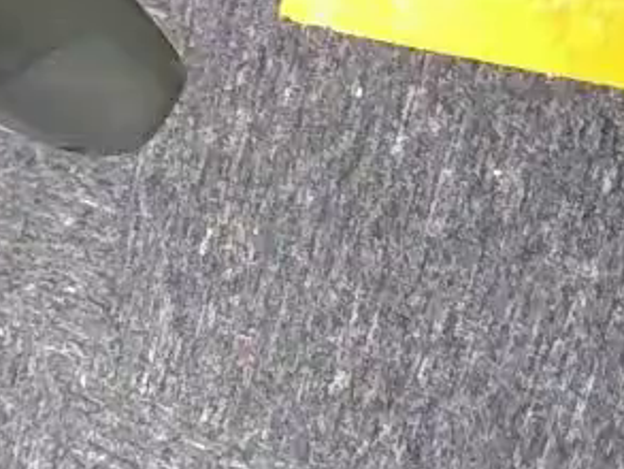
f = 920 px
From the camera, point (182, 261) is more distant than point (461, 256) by 90 millimeters.
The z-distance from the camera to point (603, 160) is 545 millimeters.
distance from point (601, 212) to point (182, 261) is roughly 286 millimeters
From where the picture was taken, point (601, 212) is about 545 millimeters away.
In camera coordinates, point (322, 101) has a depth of 623 millimeters.
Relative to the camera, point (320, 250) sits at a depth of 623 millimeters.
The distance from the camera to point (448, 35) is 587 millimeters.
